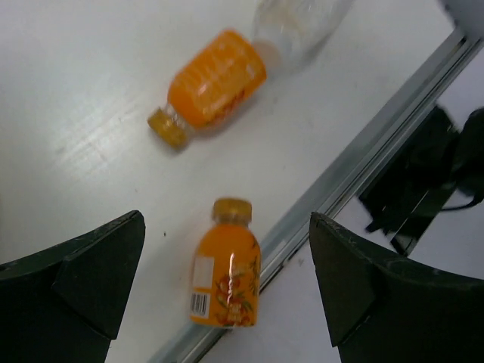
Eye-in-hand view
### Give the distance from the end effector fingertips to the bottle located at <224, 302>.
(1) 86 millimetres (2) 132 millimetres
2

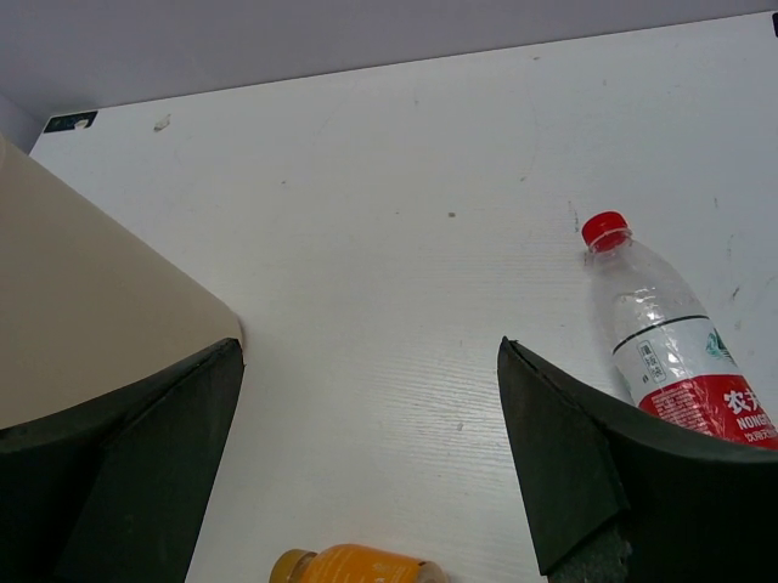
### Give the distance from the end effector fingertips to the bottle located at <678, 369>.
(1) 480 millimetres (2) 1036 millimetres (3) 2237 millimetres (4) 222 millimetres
4

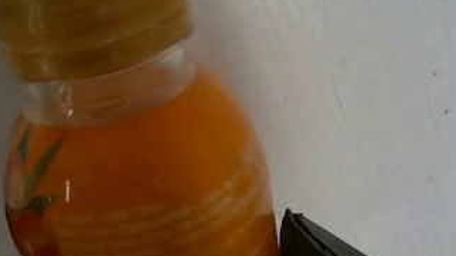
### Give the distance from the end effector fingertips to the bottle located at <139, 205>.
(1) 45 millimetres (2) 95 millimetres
1

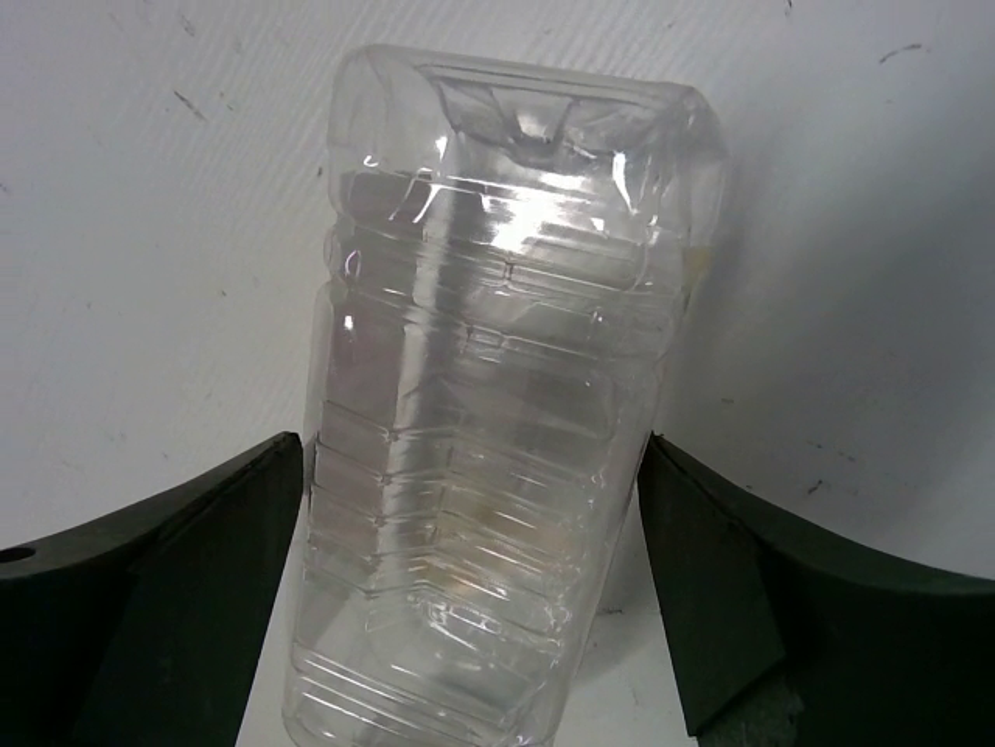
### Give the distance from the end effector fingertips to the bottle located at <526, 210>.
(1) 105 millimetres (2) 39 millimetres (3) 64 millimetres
3

